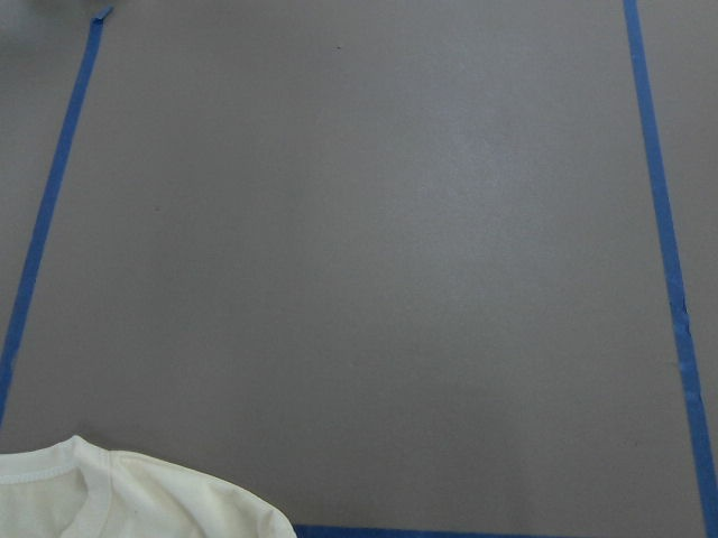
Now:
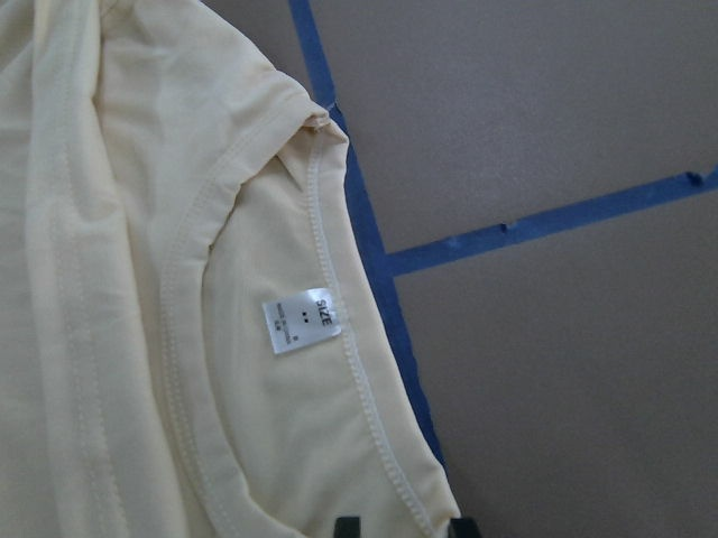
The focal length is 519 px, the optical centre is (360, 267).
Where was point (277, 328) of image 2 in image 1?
out of view
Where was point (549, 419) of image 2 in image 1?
out of view
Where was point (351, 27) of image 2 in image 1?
[58, 295]
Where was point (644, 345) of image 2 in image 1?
out of view
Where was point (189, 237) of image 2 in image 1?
out of view
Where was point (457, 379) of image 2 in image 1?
out of view
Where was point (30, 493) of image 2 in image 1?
out of view
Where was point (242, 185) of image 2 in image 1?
out of view
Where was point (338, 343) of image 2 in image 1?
out of view
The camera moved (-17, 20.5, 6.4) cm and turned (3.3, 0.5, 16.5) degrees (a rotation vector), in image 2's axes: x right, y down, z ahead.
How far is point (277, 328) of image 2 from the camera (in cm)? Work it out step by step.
Same point in image 1: out of view, so can't triangulate
Depth ~ 18.1 cm
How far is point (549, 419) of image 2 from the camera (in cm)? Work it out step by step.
Same point in image 1: out of view, so can't triangulate
Depth ~ 16.9 cm
